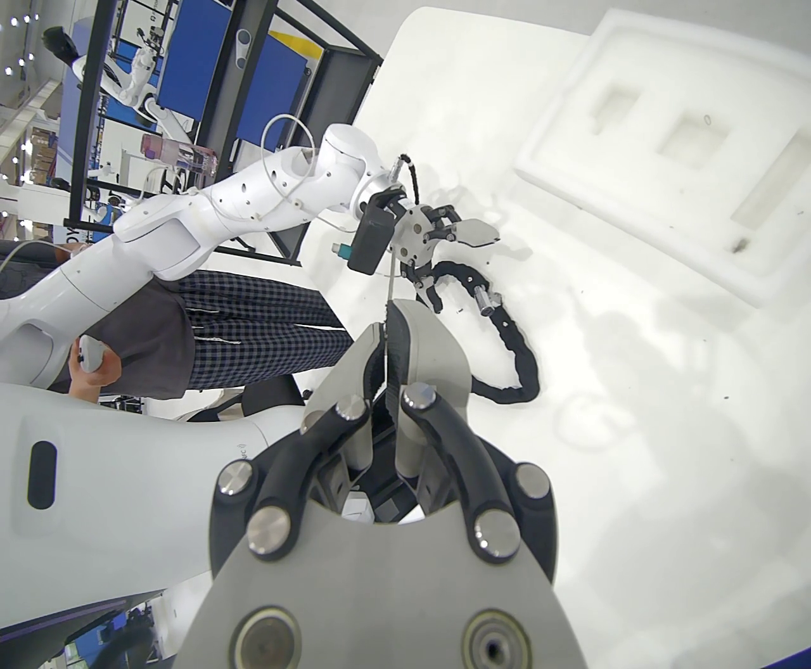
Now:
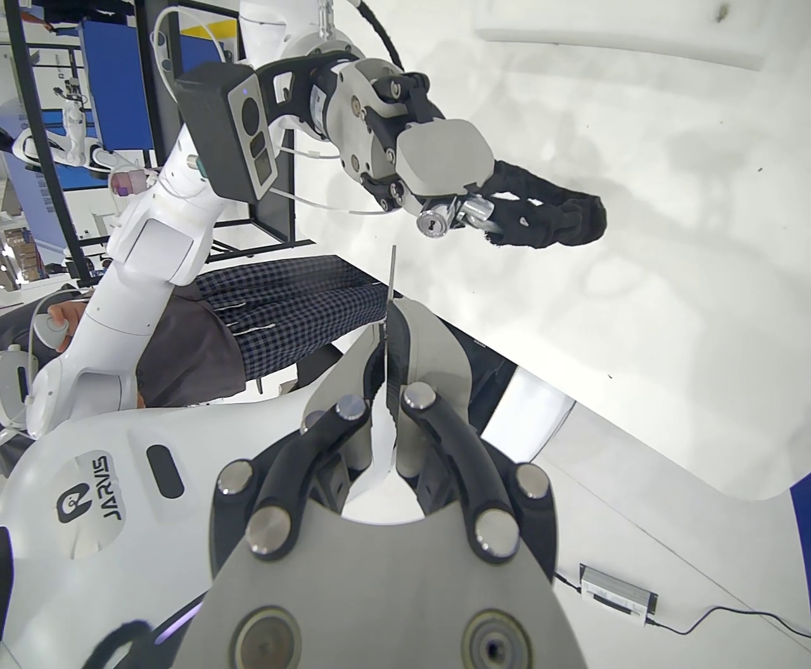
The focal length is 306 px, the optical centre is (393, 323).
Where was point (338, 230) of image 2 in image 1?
[331, 270]
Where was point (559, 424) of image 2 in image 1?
hidden
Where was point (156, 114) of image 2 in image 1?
[215, 99]
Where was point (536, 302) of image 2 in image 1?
[488, 426]
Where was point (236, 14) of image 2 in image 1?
[325, 44]
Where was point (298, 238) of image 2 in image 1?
[298, 257]
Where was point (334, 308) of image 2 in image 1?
[304, 343]
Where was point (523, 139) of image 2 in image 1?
[523, 275]
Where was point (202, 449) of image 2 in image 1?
[91, 463]
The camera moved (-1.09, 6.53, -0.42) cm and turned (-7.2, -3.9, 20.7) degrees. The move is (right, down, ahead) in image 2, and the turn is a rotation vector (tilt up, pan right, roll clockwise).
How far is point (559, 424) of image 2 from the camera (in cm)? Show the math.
Same point in image 1: hidden, so can't triangulate
Depth ≈ 83.0 cm
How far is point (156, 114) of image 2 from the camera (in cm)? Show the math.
Same point in image 1: (215, 99)
Lens distortion: too large to triangulate
Depth ≈ 99.6 cm
